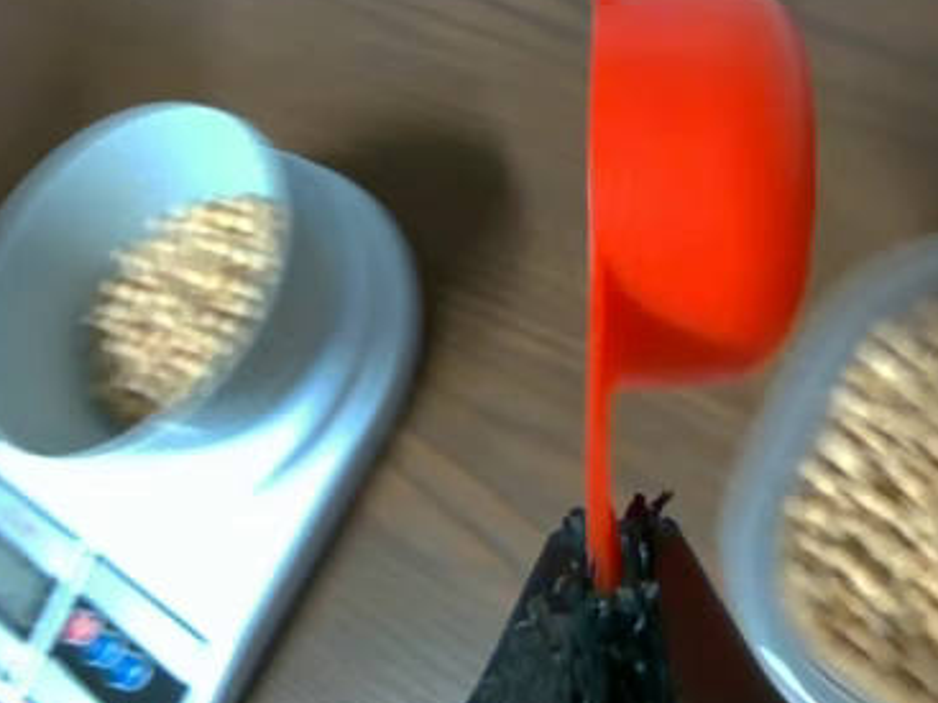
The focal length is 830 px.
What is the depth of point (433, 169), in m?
0.344
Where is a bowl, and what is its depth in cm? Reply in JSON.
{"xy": [167, 157], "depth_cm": 28.9}
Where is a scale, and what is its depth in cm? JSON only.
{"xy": [116, 566], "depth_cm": 29.0}
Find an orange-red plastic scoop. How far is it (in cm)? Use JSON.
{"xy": [699, 75], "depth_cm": 10.3}
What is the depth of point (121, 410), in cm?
28.0
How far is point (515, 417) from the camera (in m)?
0.290
